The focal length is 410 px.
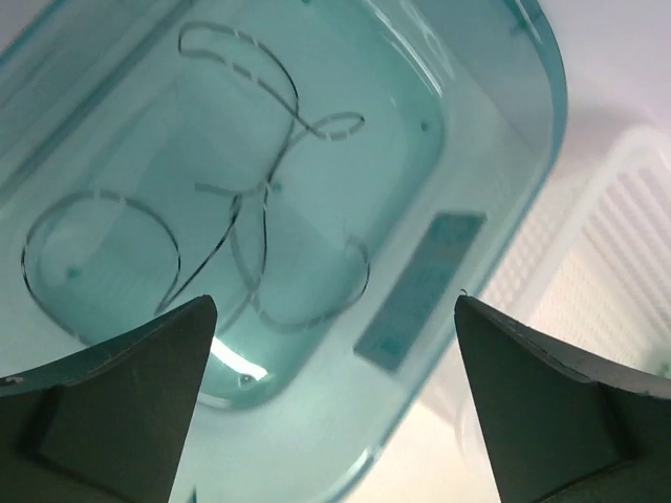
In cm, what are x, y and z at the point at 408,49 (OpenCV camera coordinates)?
(6.5, -16.5, 31.4)

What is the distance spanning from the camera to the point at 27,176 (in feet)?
0.763

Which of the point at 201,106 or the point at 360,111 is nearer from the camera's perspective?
the point at 201,106

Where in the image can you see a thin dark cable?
[233,220]

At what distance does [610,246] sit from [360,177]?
0.267 meters

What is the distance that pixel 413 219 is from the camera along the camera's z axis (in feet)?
1.033

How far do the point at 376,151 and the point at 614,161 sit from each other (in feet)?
0.532

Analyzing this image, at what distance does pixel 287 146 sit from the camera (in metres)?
0.290

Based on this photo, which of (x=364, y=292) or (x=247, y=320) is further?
(x=364, y=292)

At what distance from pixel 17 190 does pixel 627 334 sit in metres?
0.567

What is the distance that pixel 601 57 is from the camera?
0.878 feet

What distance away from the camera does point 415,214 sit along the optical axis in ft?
1.037

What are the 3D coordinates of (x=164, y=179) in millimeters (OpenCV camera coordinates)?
(-103, -53, 263)

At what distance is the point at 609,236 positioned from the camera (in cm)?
37.5

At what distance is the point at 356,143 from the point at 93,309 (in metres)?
0.212

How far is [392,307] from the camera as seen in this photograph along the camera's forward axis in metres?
0.285

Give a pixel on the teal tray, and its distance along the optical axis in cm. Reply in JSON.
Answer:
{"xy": [494, 199], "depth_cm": 28.1}

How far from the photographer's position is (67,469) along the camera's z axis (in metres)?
0.072

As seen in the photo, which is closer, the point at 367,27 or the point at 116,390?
the point at 116,390
